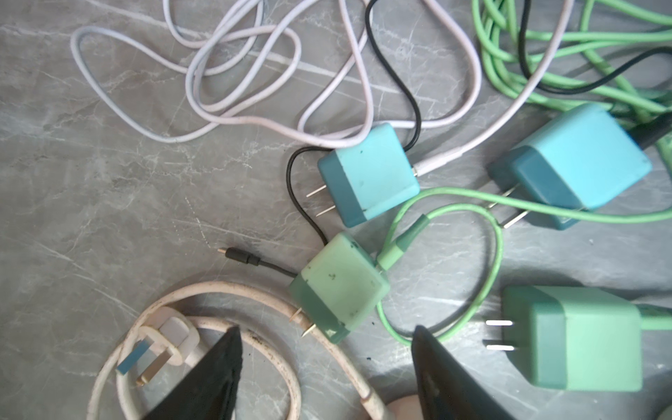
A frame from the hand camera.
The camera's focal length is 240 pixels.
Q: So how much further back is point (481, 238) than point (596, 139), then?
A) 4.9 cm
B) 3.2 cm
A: B
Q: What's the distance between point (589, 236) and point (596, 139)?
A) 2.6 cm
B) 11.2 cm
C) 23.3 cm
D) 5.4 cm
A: D
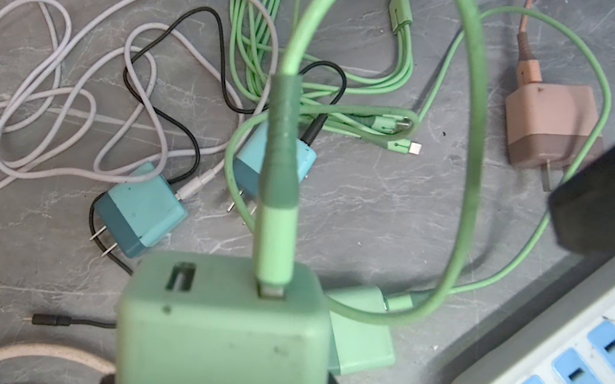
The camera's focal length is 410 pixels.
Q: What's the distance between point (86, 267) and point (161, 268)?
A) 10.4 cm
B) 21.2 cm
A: B
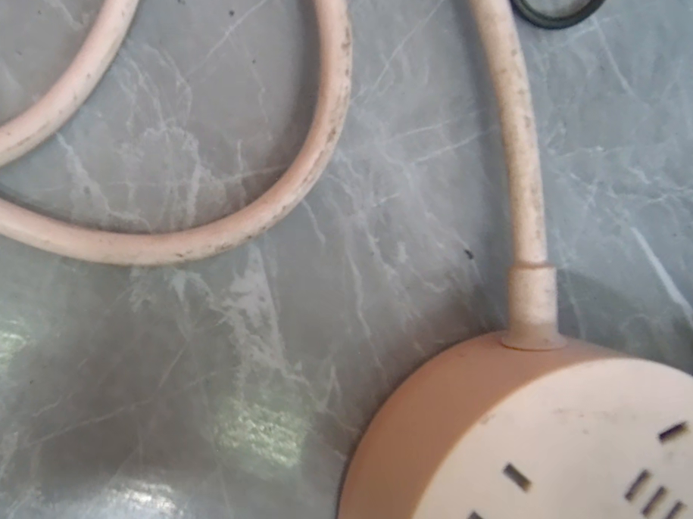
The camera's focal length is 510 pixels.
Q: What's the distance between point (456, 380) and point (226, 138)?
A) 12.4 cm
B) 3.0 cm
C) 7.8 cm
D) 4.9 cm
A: C
